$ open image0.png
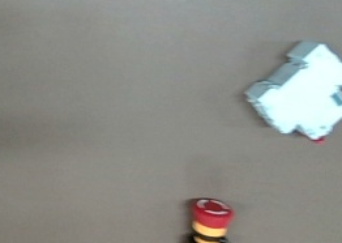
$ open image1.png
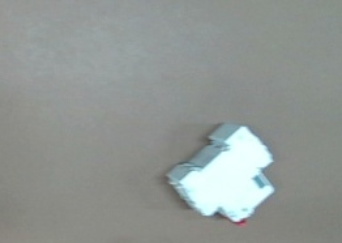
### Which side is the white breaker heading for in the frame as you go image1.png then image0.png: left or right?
Right

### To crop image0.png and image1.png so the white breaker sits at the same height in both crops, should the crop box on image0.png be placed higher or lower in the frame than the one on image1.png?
Higher

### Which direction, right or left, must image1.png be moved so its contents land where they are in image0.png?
Right

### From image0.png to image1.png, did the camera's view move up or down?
Up

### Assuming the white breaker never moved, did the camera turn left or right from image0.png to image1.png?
Right

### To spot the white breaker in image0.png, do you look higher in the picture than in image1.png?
Yes

